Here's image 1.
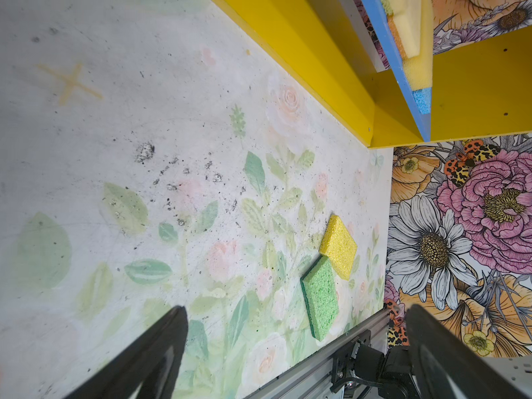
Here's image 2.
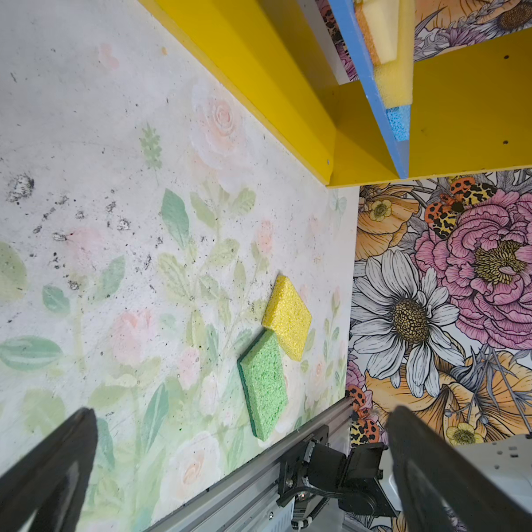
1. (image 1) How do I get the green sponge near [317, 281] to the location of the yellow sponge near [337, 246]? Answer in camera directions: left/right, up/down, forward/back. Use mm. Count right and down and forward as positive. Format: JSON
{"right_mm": 44, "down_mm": -40, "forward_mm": 59}
